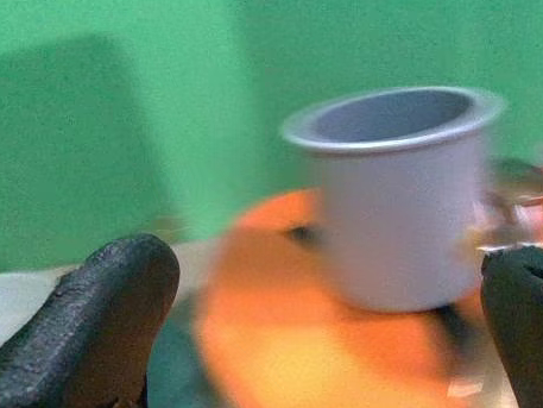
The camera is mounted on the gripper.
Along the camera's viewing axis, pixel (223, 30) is 32.9 cm out.
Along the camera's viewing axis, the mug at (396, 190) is 17.2 cm out.
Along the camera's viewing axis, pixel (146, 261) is 8.5 cm out.
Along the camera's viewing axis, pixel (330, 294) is 21.5 cm out.
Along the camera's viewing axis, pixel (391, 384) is 16.2 cm out.
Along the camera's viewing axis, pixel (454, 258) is 18.2 cm out.
